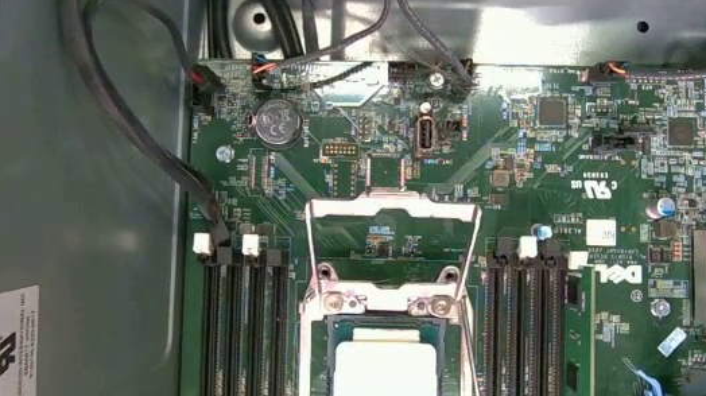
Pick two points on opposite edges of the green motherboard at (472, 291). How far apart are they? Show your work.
True size ≈ 22.5 cm
Opposite edges: (184, 287), (694, 295)
Size in pixels = √((694 - 184)² + (295 - 287)²) = 510 px
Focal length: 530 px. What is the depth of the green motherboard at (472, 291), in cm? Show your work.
Depth = focal length · true size / size in pixels = 530 · 22.5 / 510 = 23.4 cm
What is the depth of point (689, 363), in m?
0.23
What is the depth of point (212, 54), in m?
0.25
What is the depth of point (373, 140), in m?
0.24
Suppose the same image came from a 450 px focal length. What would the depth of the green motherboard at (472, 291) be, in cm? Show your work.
Depth = focal length · true size / size in pixels = 450 · 22.5 / 510 = 19.9 cm
